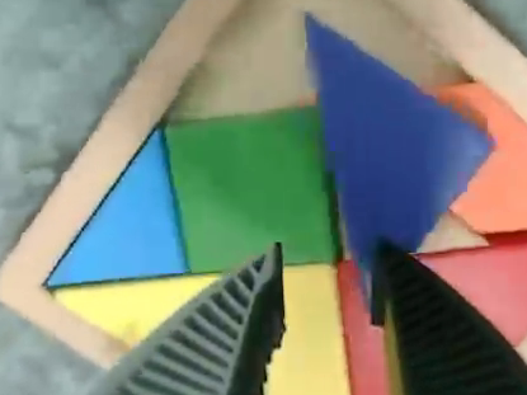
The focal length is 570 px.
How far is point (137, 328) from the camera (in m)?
0.141
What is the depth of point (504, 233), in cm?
13.4
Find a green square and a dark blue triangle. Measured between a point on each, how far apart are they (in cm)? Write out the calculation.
Green square: pixel (250, 179), depth ≈ 12.9 cm
Dark blue triangle: pixel (403, 154), depth ≈ 12.2 cm
Offset in the image plane ≈ 3.4 cm
Depth offset = 12.9 - 12.2 = 0.7 cm
Straight-line distance = √(offset in the image plane² + depth offset²) = √(3.4² + 0.7²) = 3.5 cm
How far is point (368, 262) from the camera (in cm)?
13.0
